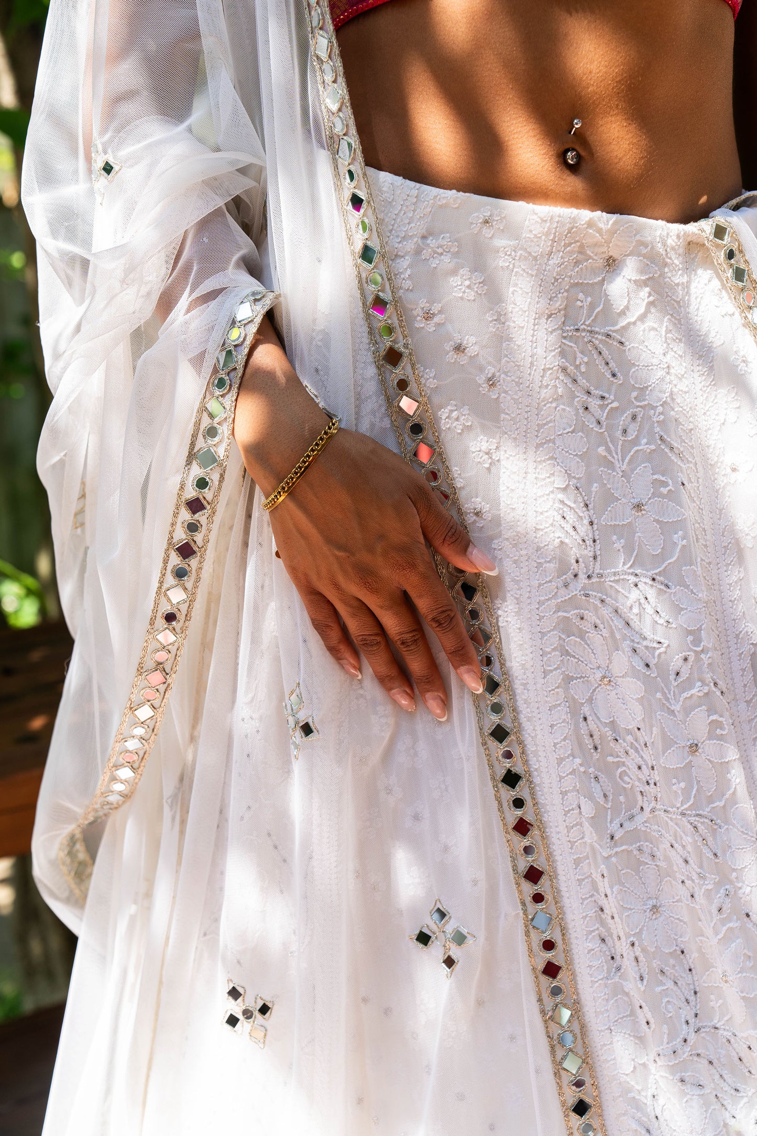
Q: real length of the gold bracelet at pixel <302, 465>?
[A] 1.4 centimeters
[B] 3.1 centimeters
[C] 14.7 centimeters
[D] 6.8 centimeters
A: D
